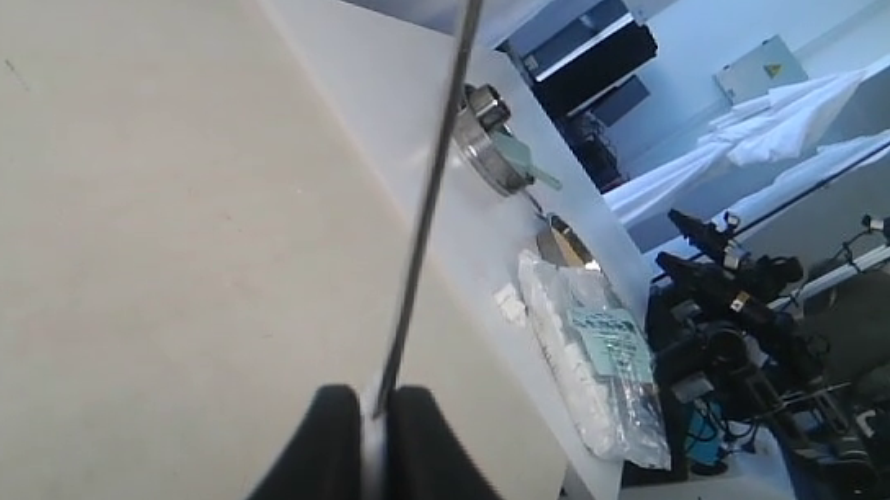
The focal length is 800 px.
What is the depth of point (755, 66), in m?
5.31
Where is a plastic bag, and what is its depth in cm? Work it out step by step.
Location: (596, 352)
Edges: (561, 268), (645, 467)
Span in pixels = sqrt((645 - 561)**2 + (467 - 268)**2) = 216 px
Physical span ~ 27.4 cm
Depth = focal length * physical span / span in pixels = 800 * 27.4 / 216 = 101.5 cm
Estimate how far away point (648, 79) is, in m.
5.46
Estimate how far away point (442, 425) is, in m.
0.10
